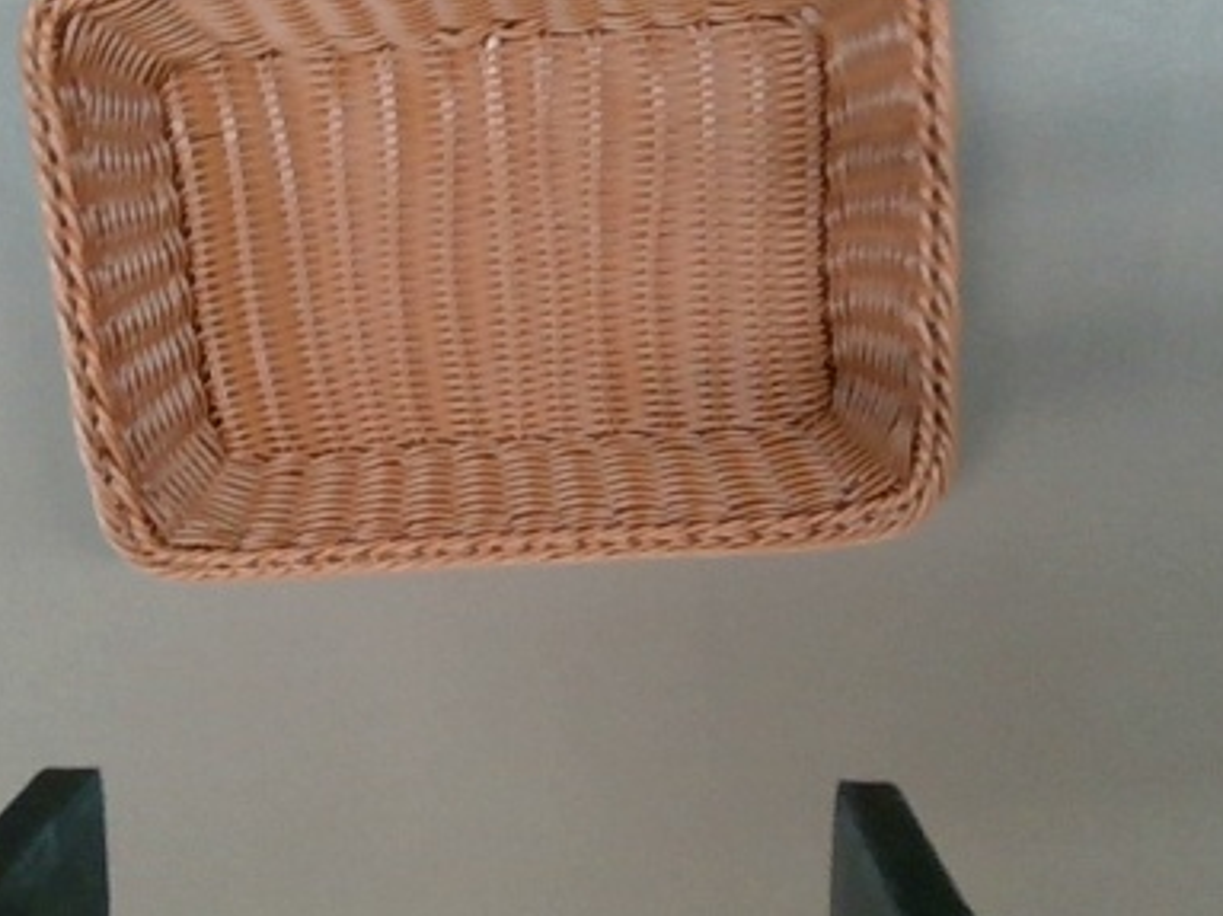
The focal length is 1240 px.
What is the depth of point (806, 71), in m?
0.51
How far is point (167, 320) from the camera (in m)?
0.53
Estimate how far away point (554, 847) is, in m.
0.60
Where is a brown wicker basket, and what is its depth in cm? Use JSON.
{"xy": [480, 240], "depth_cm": 53.0}
